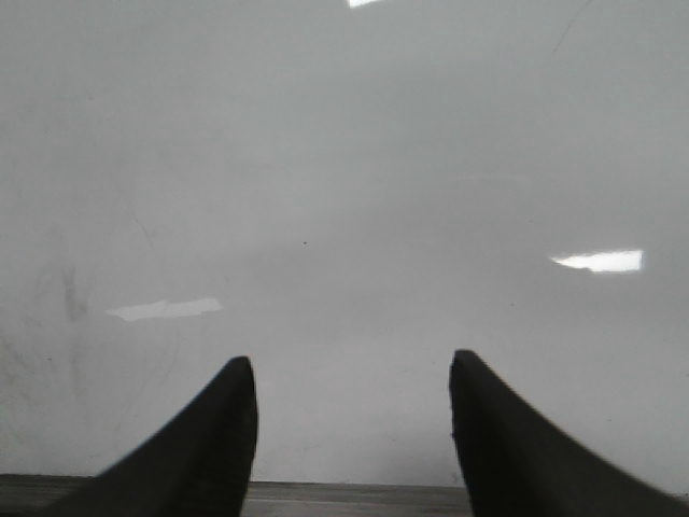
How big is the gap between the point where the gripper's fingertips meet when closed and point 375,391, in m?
0.151

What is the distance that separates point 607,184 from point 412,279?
0.309 ft

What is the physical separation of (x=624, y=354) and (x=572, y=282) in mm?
39

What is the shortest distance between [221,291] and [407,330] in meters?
0.098

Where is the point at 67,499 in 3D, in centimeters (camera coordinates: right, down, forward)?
(-3.6, 3.2, 6.8)

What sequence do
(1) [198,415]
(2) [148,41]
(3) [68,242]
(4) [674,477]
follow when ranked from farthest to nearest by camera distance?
1. (3) [68,242]
2. (2) [148,41]
3. (4) [674,477]
4. (1) [198,415]

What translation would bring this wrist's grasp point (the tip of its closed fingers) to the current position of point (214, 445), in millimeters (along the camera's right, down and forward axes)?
(-22, 0, -32)

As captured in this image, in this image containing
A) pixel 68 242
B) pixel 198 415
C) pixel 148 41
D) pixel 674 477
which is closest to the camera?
pixel 198 415

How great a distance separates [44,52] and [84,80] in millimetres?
29

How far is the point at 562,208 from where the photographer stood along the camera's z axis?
0.234m

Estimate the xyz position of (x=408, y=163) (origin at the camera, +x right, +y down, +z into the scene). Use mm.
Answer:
(28, -39, 245)

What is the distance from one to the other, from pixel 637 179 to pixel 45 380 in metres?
0.327

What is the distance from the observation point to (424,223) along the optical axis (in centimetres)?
24.7

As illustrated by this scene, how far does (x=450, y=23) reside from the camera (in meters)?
0.232

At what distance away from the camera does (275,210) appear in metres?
0.262

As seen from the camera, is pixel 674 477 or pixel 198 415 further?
pixel 674 477

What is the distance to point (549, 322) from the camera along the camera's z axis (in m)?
0.241

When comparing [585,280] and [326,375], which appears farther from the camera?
[326,375]

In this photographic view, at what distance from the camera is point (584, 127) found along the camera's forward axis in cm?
22.7

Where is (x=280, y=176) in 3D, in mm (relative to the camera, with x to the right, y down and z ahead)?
(-34, -35, 259)

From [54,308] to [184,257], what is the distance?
0.088 m

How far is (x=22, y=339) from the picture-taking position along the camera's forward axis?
1.010 feet

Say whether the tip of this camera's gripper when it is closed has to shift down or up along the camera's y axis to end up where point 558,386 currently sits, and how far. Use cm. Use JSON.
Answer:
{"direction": "down", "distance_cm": 3.2}

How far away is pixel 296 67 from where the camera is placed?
25.0 centimetres

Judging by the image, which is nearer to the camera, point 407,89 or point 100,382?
point 407,89

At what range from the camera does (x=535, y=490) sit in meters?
0.065

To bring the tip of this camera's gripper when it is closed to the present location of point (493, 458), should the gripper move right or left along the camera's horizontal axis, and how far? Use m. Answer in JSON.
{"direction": "right", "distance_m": 0.022}
